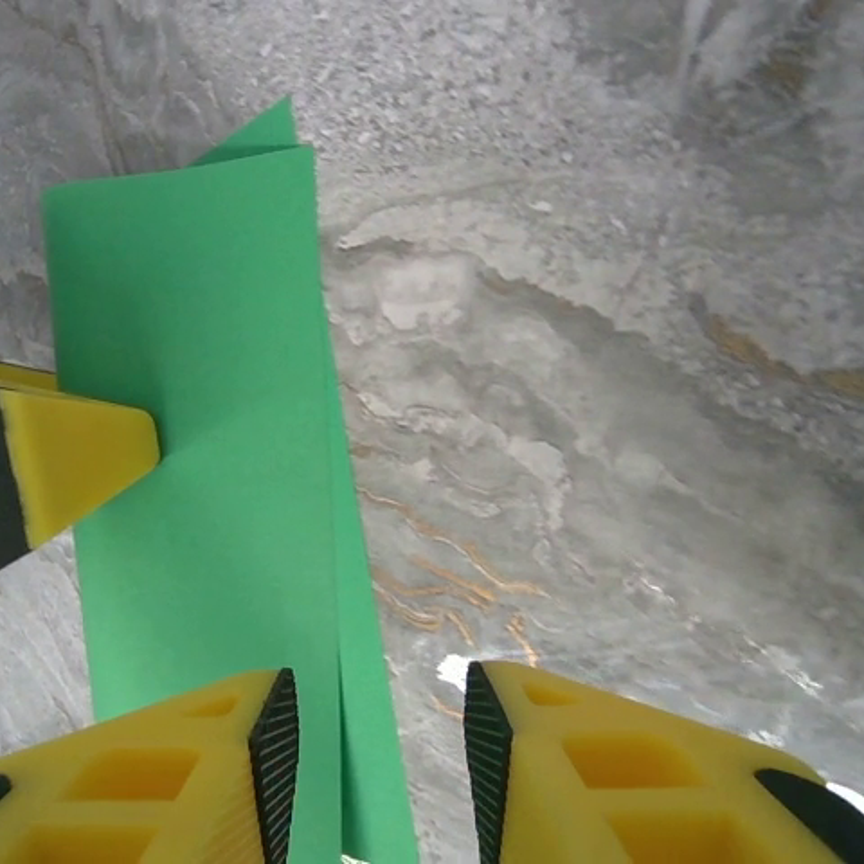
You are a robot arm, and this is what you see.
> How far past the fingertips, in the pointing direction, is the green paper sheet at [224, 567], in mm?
86
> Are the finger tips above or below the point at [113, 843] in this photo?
above
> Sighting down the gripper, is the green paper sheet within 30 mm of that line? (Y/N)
N
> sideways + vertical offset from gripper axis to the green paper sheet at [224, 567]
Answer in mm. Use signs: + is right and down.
(-41, 41)
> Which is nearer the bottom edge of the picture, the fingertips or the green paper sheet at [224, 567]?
the fingertips
